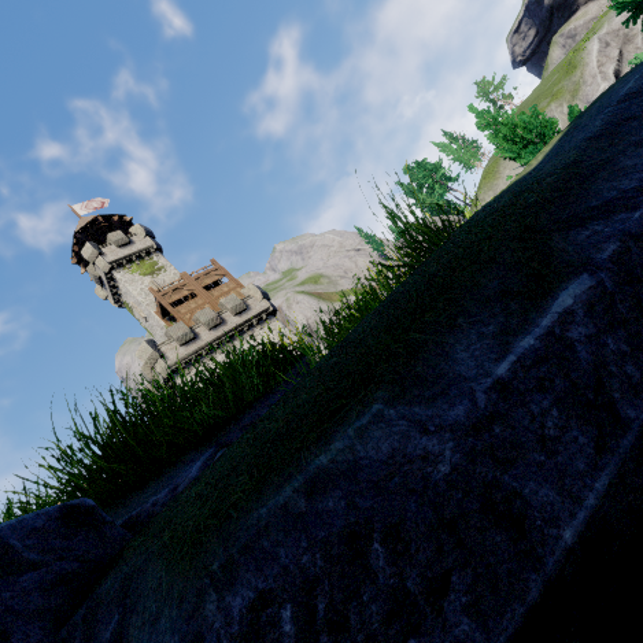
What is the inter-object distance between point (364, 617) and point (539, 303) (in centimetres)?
110

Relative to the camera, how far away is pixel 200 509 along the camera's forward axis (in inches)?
71.7

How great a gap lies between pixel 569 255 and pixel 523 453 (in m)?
0.83

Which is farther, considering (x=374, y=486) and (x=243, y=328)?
(x=243, y=328)

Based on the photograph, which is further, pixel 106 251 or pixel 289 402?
pixel 106 251

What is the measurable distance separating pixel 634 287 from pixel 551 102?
49.1m

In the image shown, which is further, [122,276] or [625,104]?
[122,276]

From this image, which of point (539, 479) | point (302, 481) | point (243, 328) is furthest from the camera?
point (243, 328)

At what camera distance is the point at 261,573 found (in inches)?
47.9

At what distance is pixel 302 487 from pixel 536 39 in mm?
97235

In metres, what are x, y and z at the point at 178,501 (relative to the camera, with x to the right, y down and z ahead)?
(-0.77, 0.99, 2.37)

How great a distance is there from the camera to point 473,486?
1.11 meters

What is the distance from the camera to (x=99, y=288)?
4780 cm

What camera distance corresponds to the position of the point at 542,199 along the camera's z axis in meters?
2.04

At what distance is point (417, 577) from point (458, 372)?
620 mm

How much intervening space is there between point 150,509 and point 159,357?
3206 centimetres

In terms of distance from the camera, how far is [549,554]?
1014 millimetres

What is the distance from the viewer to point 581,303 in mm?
1367

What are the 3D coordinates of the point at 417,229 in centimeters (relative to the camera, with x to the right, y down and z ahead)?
(79, -73, 357)

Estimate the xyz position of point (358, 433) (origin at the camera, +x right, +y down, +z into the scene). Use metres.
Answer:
(0.12, 0.35, 1.33)

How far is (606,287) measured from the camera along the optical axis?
139cm

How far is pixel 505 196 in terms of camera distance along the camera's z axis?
2.76 meters

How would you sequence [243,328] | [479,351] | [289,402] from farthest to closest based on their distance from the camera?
1. [243,328]
2. [289,402]
3. [479,351]
